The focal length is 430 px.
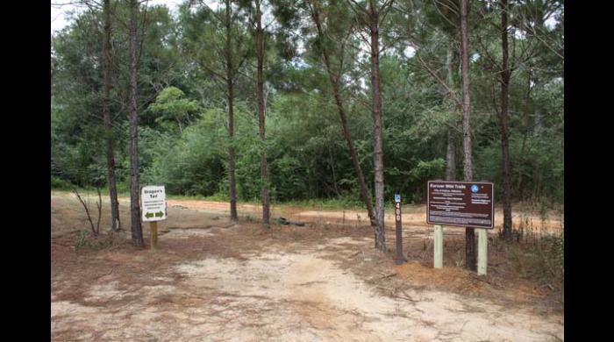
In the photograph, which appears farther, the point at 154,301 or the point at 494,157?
the point at 494,157

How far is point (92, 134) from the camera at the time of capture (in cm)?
866

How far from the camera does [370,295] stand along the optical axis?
526 cm

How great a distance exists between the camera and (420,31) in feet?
27.8

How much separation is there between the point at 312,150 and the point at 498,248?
11930 millimetres

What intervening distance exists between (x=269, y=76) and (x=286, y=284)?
687 centimetres

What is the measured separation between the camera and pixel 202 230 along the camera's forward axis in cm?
1080

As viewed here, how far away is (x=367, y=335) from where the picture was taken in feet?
13.0

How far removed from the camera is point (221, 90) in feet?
41.8

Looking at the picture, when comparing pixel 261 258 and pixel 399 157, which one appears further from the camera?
pixel 399 157

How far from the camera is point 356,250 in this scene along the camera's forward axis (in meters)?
8.19

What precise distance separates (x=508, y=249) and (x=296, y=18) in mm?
6665

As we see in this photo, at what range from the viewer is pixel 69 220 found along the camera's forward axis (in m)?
10.5

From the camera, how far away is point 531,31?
22.1 feet

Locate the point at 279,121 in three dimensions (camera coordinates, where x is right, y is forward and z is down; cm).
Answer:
(-132, 2041, -237)

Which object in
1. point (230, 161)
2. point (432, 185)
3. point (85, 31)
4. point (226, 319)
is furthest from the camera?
point (230, 161)

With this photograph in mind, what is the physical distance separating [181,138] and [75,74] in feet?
28.6

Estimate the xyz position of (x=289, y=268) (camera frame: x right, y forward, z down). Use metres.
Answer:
(-0.27, 6.79, 1.56)

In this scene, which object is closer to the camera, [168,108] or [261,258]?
[261,258]

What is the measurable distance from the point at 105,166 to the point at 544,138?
49.6 ft

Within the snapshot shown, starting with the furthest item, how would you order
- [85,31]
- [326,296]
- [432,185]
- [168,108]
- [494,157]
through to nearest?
[168,108] > [494,157] > [85,31] > [432,185] > [326,296]

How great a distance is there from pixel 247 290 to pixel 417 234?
6160 mm

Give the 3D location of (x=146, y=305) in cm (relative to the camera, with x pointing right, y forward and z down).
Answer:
(-182, 481, 152)
